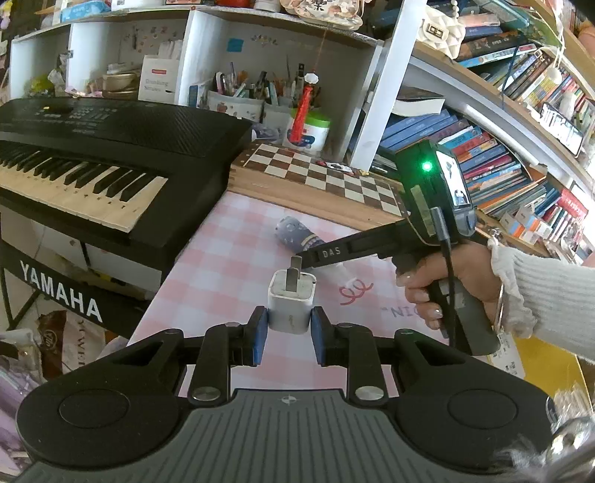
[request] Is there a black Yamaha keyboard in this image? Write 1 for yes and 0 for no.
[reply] 1
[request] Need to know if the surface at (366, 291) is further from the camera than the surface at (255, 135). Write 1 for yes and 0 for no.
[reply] 0
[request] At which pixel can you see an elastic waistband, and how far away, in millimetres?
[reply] Not in frame.
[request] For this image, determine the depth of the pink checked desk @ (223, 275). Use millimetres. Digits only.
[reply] 283
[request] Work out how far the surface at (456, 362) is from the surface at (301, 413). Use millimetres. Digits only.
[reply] 51
